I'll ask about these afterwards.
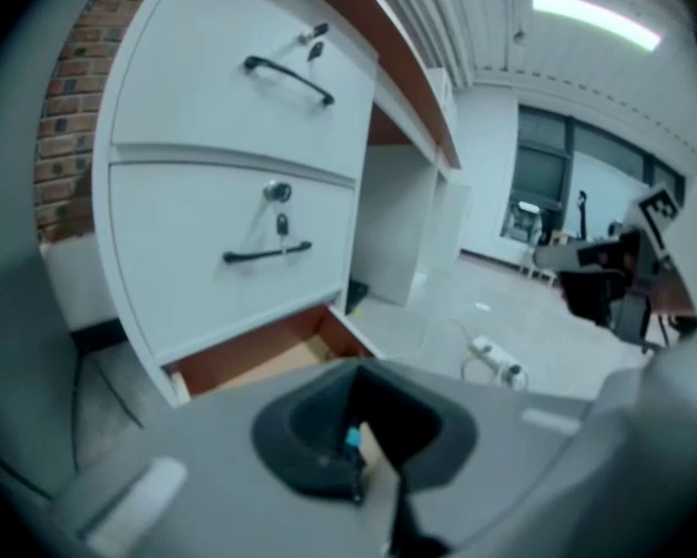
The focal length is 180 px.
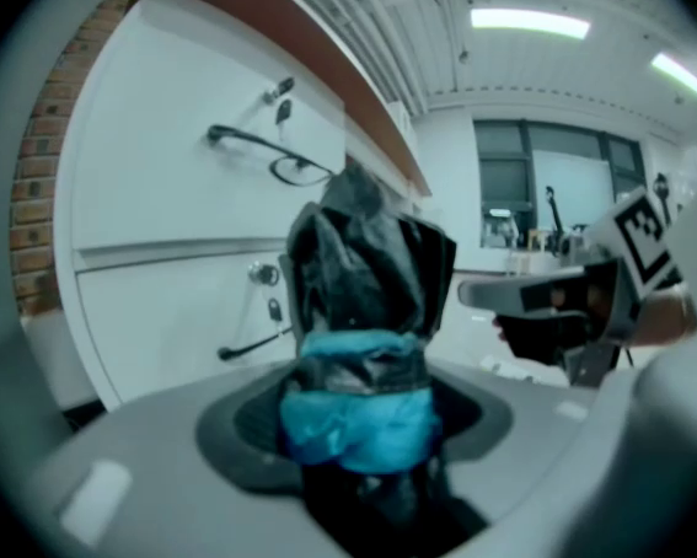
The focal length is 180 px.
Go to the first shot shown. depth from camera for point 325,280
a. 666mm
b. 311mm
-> b. 311mm
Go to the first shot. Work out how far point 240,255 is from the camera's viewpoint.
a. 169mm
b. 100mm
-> a. 169mm
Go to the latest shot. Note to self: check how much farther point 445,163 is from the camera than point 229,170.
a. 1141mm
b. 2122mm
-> b. 2122mm
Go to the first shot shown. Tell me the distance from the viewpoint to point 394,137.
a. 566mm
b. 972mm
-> a. 566mm
